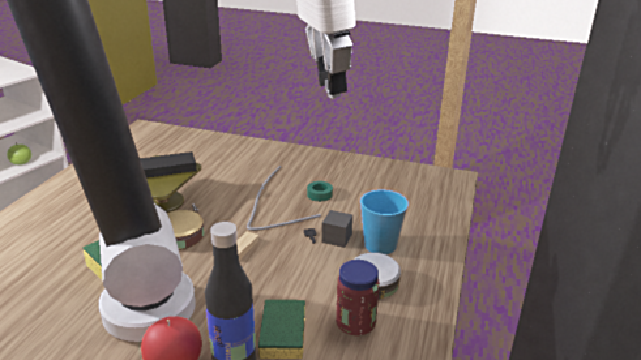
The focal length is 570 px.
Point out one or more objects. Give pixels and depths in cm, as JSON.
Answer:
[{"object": "can", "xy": [187, 227], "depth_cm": 102.3}, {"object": "cup", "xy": [383, 225], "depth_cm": 97.4}, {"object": "sponge", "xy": [282, 329], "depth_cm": 82.0}]

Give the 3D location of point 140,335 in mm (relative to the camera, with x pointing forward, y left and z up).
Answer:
(823, 258, -224)

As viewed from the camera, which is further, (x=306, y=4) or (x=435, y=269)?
(x=435, y=269)

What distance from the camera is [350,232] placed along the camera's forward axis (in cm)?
105.5

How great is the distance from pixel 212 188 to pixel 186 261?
0.25m

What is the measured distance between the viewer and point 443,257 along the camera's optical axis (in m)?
1.01

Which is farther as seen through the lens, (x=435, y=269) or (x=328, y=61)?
(x=435, y=269)

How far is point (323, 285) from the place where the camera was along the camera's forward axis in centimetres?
94.5

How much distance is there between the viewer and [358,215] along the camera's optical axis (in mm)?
1127

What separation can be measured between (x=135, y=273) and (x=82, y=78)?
0.28 meters

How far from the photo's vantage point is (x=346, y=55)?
747 mm

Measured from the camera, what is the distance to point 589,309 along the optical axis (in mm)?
746

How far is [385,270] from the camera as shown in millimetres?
924

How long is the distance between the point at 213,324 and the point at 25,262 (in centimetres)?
45.6

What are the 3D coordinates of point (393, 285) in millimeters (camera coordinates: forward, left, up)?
(909, -118, -169)

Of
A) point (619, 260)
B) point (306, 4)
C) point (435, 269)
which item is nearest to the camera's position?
point (619, 260)

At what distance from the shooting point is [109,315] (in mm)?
830

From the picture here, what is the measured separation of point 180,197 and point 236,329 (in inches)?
19.59
